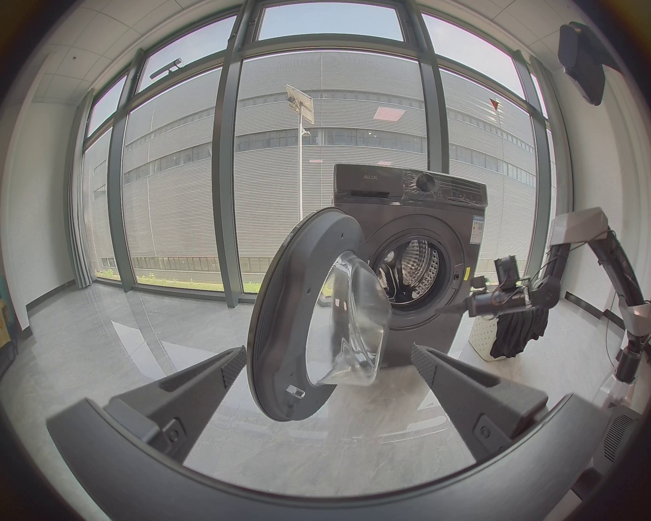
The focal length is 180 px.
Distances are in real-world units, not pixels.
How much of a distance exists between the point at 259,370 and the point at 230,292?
1.187 m

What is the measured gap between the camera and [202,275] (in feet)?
4.340

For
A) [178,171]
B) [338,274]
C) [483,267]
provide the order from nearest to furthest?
[338,274] < [178,171] < [483,267]

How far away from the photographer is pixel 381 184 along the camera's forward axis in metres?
0.494

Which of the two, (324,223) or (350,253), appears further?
(350,253)

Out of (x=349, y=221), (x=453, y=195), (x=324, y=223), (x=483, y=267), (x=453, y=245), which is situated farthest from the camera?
(x=483, y=267)

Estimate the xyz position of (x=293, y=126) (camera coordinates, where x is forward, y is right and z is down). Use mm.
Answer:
(1010, -218, -915)

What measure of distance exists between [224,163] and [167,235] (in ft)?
2.857

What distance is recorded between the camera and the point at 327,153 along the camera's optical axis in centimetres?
106.3

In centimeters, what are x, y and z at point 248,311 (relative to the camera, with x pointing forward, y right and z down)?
(120.6, -56.7, 37.4)

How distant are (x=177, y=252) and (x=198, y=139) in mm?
957

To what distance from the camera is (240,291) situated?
1324mm

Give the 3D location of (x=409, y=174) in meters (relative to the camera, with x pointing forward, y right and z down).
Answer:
(0.490, 0.264, -0.271)

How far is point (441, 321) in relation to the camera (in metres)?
0.641

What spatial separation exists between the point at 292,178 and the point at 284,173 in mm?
64

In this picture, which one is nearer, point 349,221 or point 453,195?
point 349,221

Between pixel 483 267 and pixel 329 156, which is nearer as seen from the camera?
pixel 329 156

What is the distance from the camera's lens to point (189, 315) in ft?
3.536

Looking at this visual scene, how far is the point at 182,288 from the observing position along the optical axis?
135.9cm

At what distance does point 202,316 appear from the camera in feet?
3.556

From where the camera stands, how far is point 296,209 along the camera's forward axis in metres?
1.175

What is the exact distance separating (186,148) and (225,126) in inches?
17.54

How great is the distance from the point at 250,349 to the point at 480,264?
183.9 centimetres
